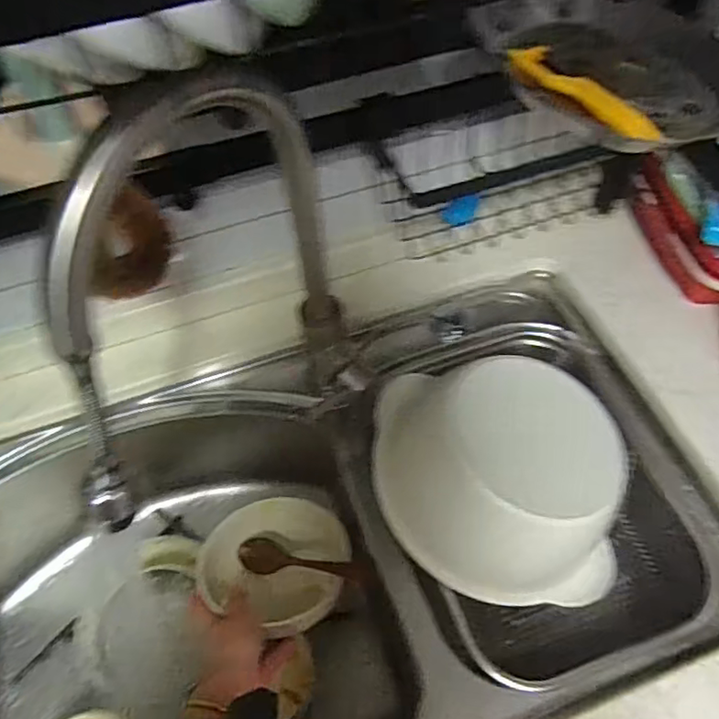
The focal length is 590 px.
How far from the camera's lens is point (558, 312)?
2.255 ft

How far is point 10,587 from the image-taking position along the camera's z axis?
0.70 metres

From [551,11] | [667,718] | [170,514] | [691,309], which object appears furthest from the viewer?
[170,514]

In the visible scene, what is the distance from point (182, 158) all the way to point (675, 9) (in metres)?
0.45

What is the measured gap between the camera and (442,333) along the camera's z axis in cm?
68.6

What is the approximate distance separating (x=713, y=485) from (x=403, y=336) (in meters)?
0.34

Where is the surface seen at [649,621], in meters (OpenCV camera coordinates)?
(0.269, 0.242, 0.548)

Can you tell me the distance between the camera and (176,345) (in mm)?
652

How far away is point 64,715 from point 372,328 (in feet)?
1.71

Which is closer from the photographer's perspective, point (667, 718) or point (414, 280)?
point (667, 718)

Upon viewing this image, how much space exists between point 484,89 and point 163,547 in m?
0.60

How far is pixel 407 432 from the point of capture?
0.59 metres

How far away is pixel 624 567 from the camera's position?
582mm

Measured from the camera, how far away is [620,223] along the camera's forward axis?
0.70 m

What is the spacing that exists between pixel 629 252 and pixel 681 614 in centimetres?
38.4

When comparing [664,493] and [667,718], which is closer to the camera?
[667,718]

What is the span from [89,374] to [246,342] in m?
0.41

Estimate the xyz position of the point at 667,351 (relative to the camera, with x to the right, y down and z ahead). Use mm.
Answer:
(325, -8, 626)

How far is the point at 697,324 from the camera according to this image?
0.64 m

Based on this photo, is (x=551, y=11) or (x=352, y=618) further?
(x=352, y=618)

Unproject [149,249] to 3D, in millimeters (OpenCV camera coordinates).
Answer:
(-172, -90, 484)

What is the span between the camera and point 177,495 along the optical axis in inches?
30.09

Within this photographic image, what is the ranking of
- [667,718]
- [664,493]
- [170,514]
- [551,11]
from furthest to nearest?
[170,514] > [664,493] > [551,11] > [667,718]
